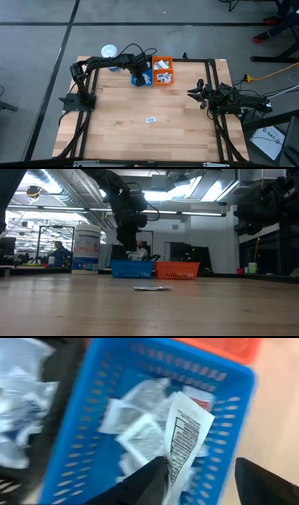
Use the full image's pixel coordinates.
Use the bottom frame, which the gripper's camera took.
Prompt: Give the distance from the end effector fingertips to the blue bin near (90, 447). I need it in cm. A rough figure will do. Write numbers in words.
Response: Ten centimetres.

